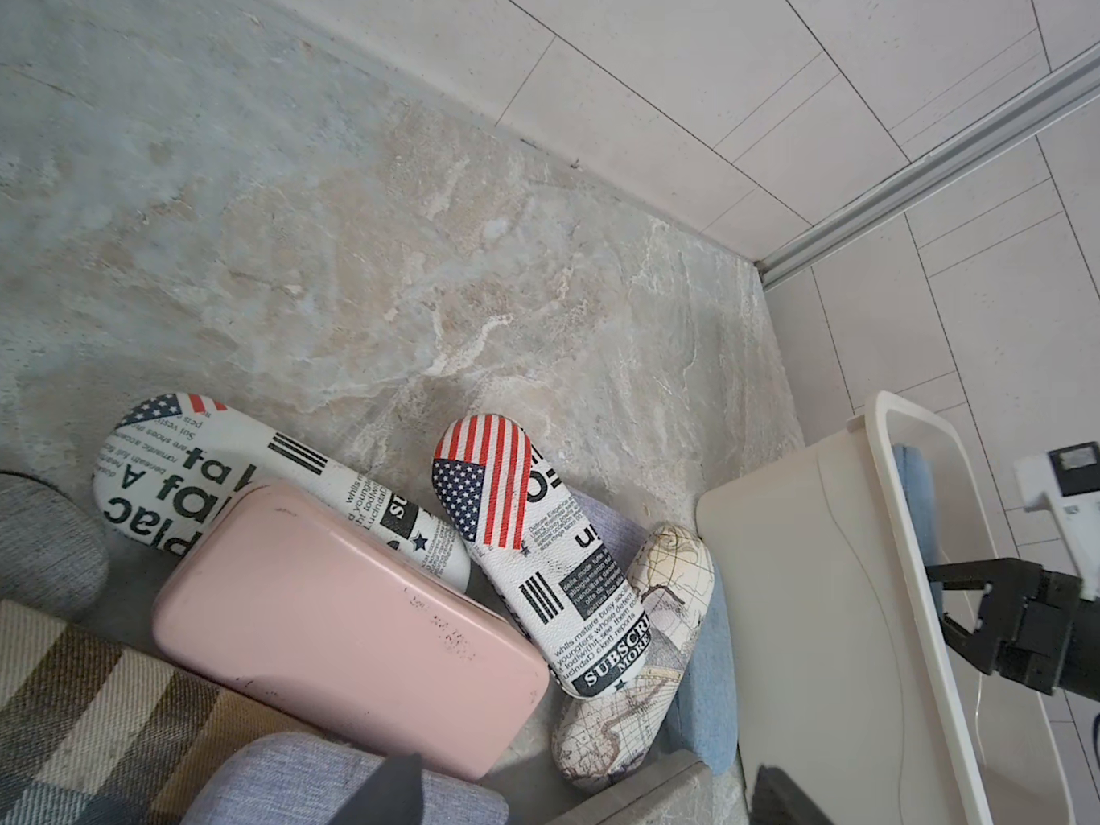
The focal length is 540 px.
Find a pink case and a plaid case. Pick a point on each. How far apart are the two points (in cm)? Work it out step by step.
Pink case: pixel (289, 609), depth: about 20.6 cm
Plaid case: pixel (31, 750), depth: about 14.8 cm
Gap across the image: about 4.5 cm
Depth gap = 20.6 - 14.8 = 5.8 cm
Distance = sqrt(gap across the image^2 + depth gap^2) = sqrt(4.5^2 + 5.8^2) = 7.3 cm
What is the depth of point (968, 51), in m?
0.490
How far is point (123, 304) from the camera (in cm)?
23.5
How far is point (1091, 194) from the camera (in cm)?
52.7
